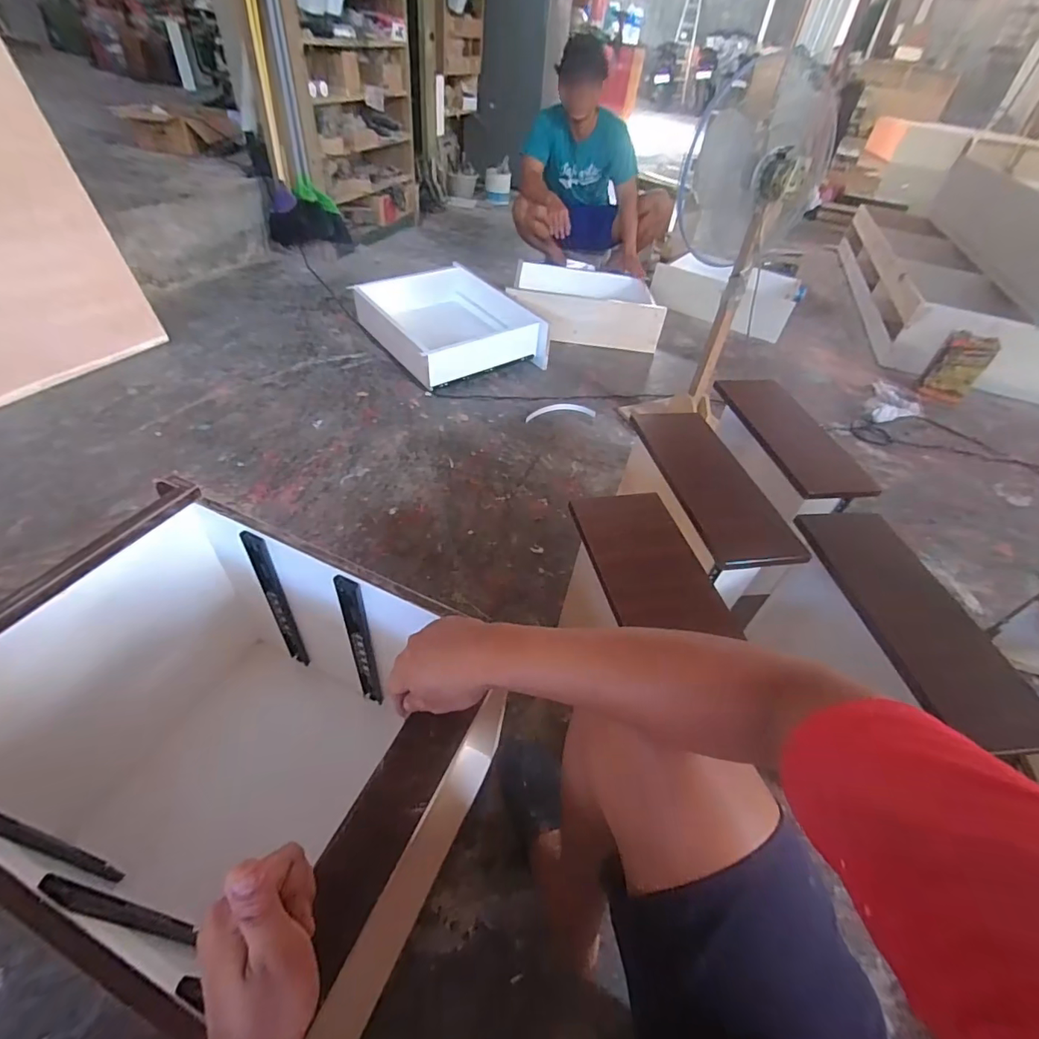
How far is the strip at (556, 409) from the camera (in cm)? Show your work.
Endpoints: (526, 417), (595, 412)
True span ≈ 24.4 cm
Span in pixels = sqrt((595 - 526)^2 + (417 - 412)^2) = 69 px
Focal length ≈ 490 px
Distance = focal length * true span / span in pixels = 490 * 24.4 / 69 = 173.3 cm
